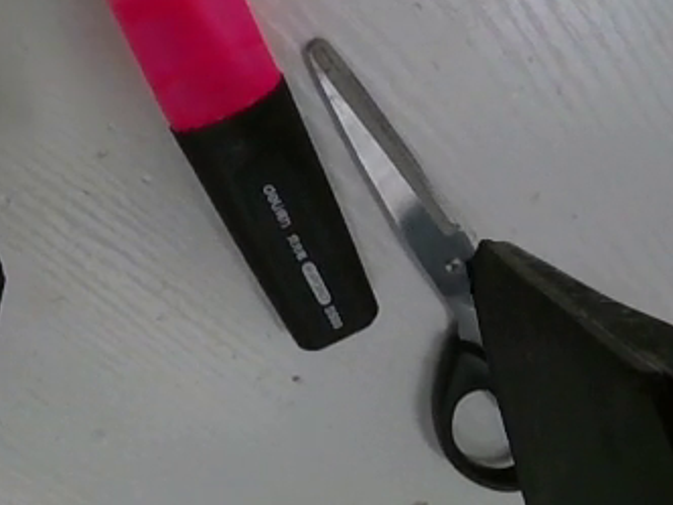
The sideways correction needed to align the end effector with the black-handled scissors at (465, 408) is 6.6 centimetres to the right.
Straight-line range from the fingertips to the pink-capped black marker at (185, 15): 4.8 centimetres.
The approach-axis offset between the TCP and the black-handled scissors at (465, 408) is 1.1 centimetres.
